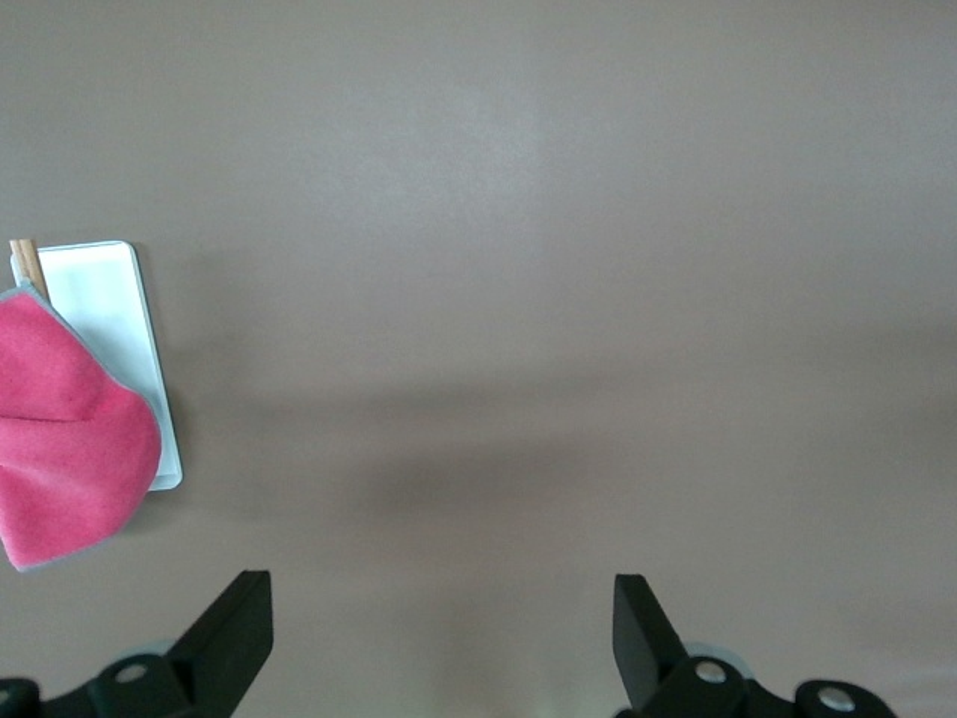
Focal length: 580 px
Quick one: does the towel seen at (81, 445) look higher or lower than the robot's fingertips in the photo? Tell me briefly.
In the photo, the towel seen at (81, 445) appears higher than the robot's fingertips.
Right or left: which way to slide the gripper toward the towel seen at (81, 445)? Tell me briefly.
Left.
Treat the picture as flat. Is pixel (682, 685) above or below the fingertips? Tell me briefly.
In the picture, pixel (682, 685) is below the fingertips.
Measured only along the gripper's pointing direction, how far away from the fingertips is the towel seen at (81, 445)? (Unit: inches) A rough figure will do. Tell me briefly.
About 11 in.
